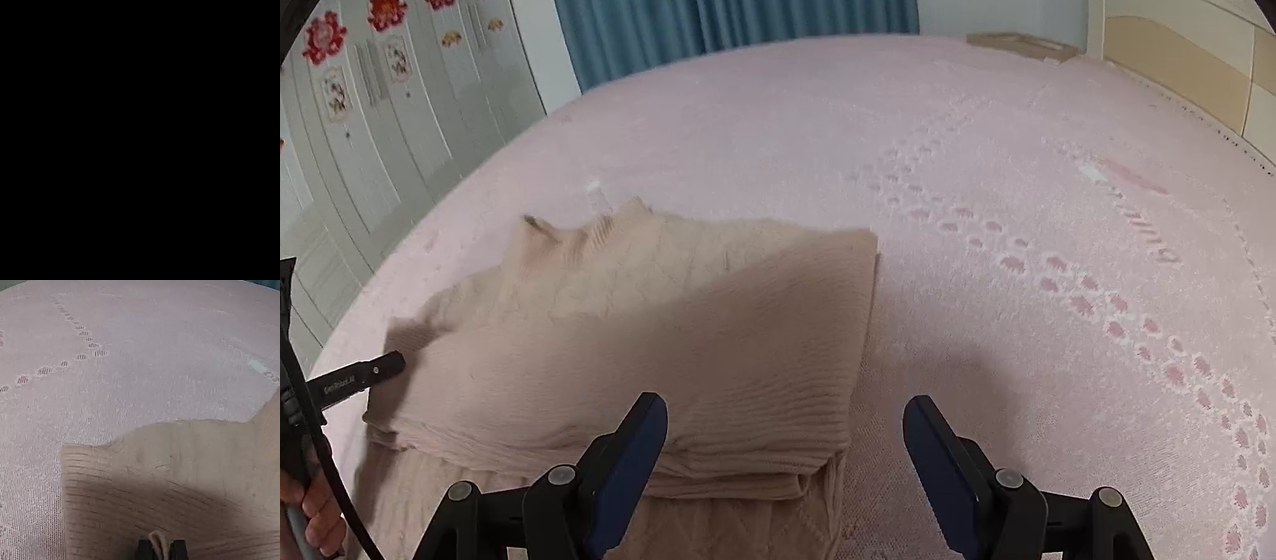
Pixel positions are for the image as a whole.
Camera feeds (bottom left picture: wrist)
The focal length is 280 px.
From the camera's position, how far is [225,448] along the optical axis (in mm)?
177

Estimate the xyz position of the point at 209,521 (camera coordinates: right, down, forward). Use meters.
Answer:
(0.036, 0.051, 0.131)

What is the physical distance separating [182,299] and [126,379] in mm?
418

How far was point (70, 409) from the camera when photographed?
228 mm

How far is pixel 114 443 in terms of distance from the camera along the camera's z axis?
0.157 m

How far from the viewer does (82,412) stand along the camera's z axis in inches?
8.92

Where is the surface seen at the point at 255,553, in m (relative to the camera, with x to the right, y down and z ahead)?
(0.057, 0.064, 0.116)

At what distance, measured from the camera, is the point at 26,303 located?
548mm

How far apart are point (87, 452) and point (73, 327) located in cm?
30.6

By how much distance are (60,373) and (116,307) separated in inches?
10.97

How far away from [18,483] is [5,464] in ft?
0.073

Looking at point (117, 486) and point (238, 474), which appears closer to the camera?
point (117, 486)

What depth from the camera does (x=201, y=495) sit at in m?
0.142

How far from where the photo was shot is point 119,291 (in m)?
0.630

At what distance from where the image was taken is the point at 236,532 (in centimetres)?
12.7

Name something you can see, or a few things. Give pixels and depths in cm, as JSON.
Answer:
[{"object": "beige knitted sweater", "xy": [275, 490], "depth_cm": 15.4}, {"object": "ribbed sleeve fabric", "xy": [158, 542], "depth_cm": 11.2}]

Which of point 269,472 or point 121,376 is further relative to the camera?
point 121,376

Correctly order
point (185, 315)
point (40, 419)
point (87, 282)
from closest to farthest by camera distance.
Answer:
point (40, 419) < point (185, 315) < point (87, 282)
